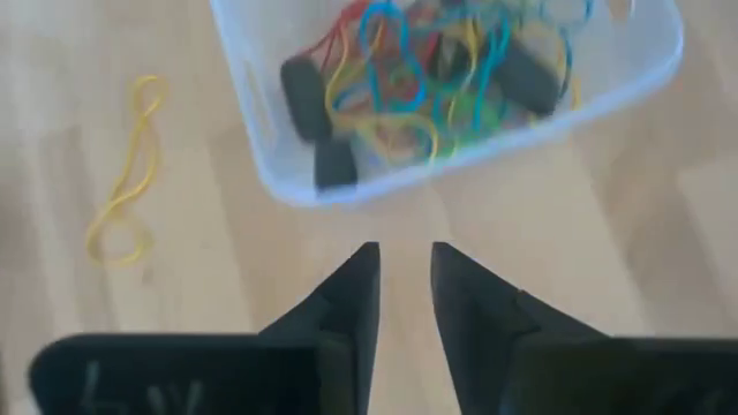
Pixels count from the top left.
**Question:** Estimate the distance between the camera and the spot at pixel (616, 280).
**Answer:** Roughly 0.224 m.

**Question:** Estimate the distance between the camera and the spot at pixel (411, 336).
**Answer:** Roughly 0.231 m.

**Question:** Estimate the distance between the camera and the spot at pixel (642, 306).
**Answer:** Roughly 0.220 m.

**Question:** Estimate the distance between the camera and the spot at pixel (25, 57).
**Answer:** Roughly 0.290 m.

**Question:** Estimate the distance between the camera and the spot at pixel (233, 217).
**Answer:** Roughly 0.254 m.

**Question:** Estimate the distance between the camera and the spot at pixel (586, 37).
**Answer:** Roughly 0.246 m.

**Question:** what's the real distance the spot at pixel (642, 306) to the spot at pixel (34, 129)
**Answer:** Roughly 0.435 m.

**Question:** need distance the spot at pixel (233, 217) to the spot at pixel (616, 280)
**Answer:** Roughly 0.245 m.

